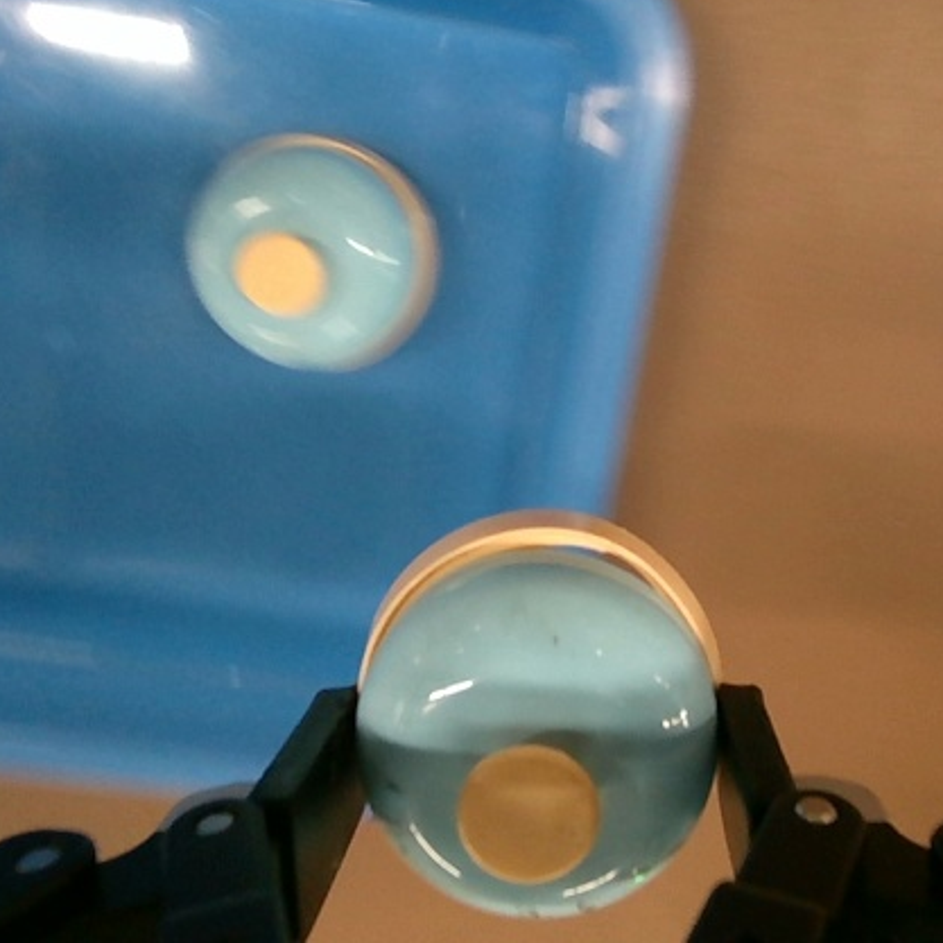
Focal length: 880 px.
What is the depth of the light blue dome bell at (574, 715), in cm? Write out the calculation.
True size: about 5.5 cm
Edges: (358, 709), (713, 719)
Size in the image = sqrt((713 - 358)^2 + (719 - 709)^2) = 355 px
Depth = focal length * true size / size in the image = 880 * 5.5 / 355 = 13.6 cm
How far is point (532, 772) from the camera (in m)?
0.121
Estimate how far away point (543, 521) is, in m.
0.155
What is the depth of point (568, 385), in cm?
24.5
